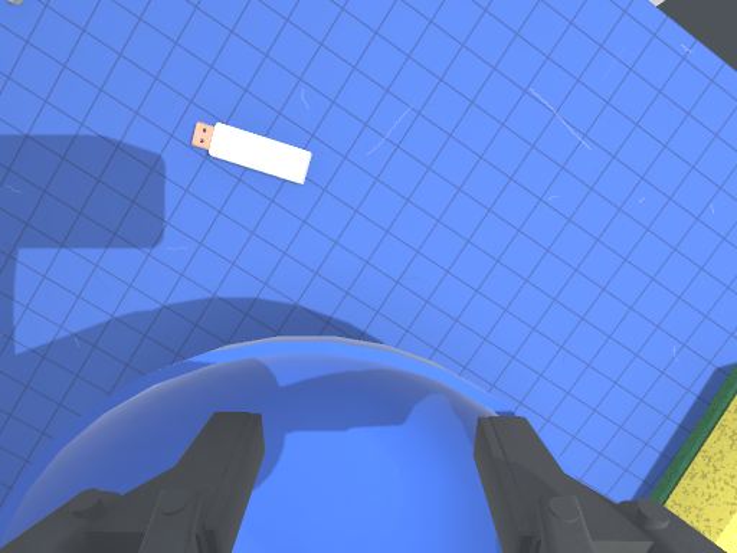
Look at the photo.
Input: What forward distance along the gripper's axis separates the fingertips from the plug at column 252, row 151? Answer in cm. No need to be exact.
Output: about 7 centimetres
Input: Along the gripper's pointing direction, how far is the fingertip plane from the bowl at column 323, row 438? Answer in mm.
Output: about 48 millimetres
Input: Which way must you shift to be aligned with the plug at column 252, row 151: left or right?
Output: left
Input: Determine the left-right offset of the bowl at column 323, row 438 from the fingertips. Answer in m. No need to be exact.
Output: 0.02 metres to the left
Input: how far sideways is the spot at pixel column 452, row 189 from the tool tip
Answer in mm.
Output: 30 millimetres to the right
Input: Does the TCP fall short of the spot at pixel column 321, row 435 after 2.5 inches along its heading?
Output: no
